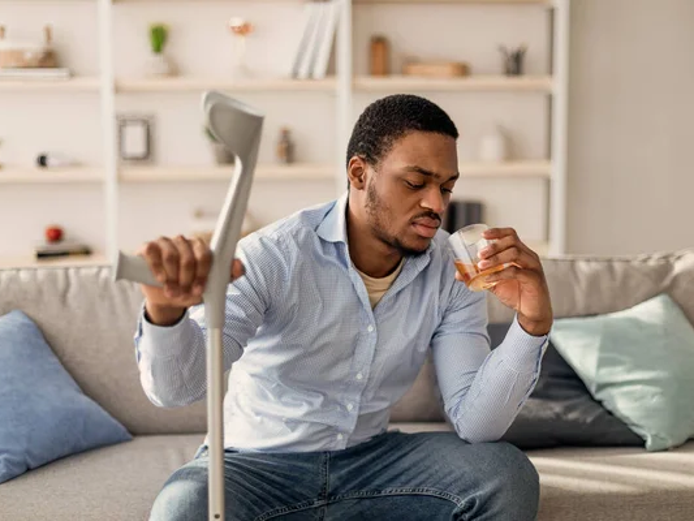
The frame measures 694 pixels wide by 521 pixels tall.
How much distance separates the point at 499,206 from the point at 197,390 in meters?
3.65

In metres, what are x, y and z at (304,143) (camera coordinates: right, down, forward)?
(-0.20, -0.53, 5.10)

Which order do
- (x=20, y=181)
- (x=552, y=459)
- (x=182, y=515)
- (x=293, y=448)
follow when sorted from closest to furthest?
(x=182, y=515) < (x=293, y=448) < (x=552, y=459) < (x=20, y=181)

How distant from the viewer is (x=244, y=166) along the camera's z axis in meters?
1.16

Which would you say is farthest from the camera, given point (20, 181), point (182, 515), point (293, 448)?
point (20, 181)

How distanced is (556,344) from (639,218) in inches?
111

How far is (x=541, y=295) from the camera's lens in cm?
192

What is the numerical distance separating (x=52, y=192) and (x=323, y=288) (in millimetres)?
3151

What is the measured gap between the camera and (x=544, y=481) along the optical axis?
88.8 inches

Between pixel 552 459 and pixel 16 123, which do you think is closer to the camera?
pixel 552 459

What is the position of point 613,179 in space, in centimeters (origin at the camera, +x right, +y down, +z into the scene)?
(126, -39, 531)

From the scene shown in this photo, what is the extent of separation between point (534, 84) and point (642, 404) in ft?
8.84

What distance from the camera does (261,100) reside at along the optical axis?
5031mm

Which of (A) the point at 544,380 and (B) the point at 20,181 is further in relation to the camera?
(B) the point at 20,181

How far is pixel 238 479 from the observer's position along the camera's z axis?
1901 mm

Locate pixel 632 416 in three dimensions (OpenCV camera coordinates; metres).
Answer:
(0.65, 0.35, 2.54)

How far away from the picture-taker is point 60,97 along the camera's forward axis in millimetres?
4928

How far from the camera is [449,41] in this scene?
5138mm

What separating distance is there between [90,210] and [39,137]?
39 cm

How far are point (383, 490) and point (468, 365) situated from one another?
0.96ft

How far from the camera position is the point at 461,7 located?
5119 mm

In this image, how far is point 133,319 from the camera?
2618 millimetres

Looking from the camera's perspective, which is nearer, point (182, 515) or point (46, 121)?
point (182, 515)
